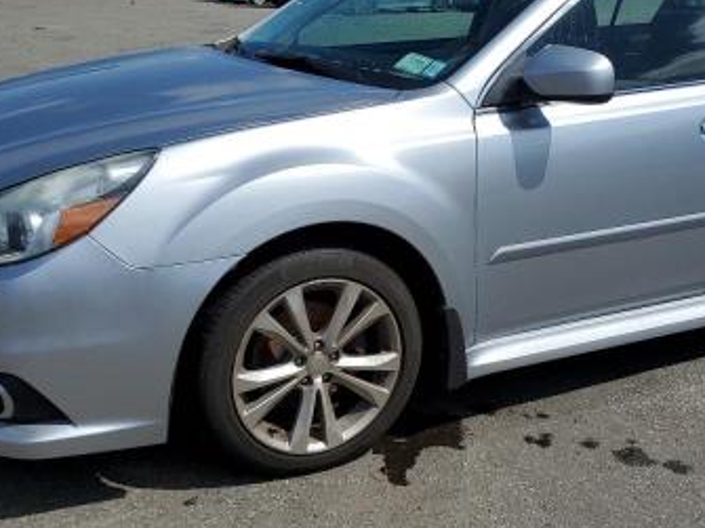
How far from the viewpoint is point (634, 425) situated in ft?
11.7

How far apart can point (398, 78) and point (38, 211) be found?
1.20 m

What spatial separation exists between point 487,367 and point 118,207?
4.21ft

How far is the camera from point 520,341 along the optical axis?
350 centimetres

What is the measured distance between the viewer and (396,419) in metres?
3.52

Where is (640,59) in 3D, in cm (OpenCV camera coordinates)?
(100, -71, 360)

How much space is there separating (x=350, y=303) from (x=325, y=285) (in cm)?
10

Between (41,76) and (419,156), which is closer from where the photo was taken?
(419,156)

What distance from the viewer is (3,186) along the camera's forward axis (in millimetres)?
2927

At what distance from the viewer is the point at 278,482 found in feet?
10.7

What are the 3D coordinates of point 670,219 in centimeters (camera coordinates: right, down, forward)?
(110, -15, 360)

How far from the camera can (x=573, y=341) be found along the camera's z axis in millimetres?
3563

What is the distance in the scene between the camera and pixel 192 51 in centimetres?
432

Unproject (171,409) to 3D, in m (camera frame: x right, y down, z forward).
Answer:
(-0.51, 0.41, 3.10)

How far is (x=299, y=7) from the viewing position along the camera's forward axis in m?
4.46

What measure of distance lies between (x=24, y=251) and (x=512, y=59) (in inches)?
61.3

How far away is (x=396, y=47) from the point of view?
3.76 meters

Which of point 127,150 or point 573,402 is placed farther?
point 573,402

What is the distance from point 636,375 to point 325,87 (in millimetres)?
1628

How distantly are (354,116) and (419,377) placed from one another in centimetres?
99

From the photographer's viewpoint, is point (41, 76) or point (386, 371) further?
point (41, 76)
